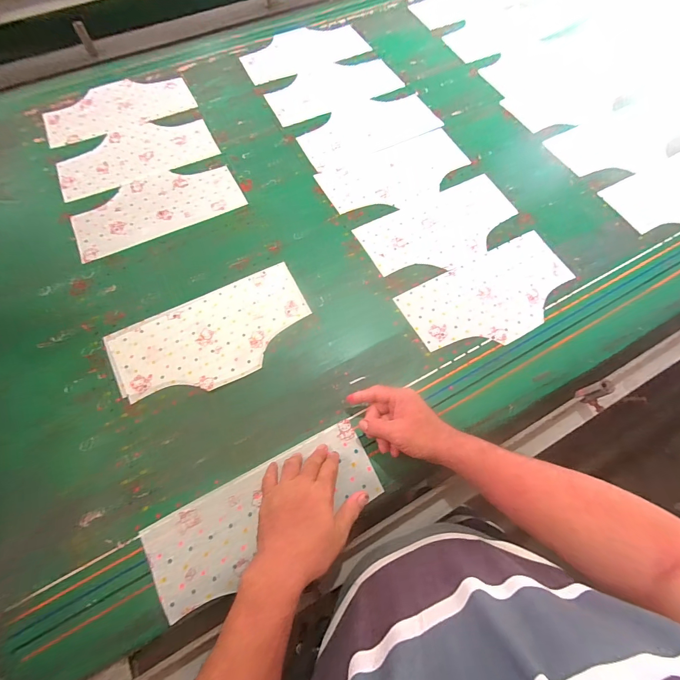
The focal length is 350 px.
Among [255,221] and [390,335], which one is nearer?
[390,335]

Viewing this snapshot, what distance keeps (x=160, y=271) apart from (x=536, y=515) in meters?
0.701

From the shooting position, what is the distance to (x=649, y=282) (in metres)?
0.662

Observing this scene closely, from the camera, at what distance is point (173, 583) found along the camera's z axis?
0.462 metres

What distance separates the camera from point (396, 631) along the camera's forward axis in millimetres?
299

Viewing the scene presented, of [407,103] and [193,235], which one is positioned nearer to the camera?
[193,235]

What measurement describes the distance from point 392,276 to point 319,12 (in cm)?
104.7

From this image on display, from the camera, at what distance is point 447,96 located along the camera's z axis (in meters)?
0.868

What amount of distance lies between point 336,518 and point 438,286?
43.1 centimetres

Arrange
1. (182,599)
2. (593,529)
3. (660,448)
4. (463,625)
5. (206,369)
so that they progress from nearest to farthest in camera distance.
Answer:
(463,625) → (593,529) → (182,599) → (206,369) → (660,448)

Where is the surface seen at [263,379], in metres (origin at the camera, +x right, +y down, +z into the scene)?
(-0.126, 0.066, 0.575)

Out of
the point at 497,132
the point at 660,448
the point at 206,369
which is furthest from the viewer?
the point at 660,448

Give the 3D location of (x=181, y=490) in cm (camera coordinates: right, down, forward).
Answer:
(-23.2, 22.0, 50.9)

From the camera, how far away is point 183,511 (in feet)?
1.626

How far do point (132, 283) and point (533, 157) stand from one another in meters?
0.875

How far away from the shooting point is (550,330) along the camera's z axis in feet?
2.040

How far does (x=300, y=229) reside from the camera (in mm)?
696

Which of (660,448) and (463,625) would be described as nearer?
(463,625)

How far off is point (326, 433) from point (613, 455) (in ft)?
6.384

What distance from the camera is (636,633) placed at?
8.91 inches

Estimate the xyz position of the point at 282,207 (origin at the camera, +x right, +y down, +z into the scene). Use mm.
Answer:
(-119, -273, 715)

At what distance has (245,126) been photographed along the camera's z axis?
31.99 inches

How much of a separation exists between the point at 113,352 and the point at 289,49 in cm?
91.3
